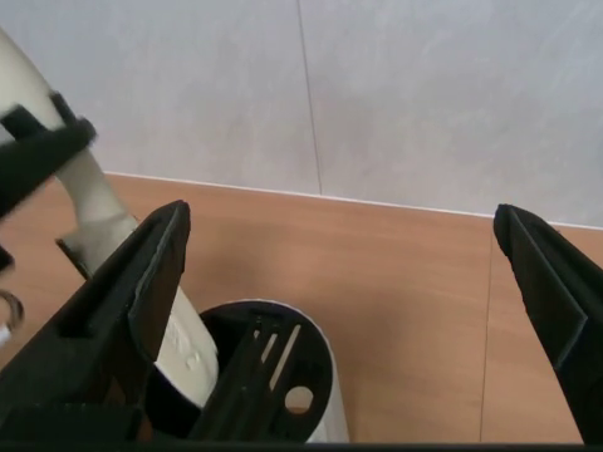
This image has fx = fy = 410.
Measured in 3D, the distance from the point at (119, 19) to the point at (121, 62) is 83 mm.
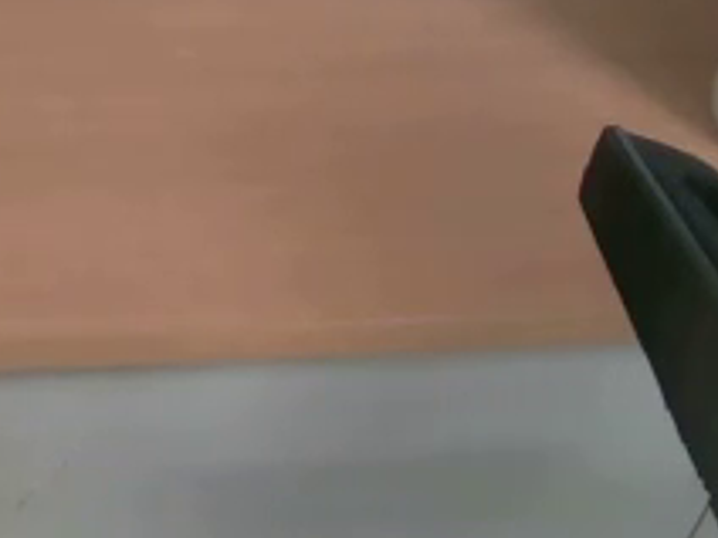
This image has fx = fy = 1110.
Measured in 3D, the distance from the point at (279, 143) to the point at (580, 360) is 158 mm.
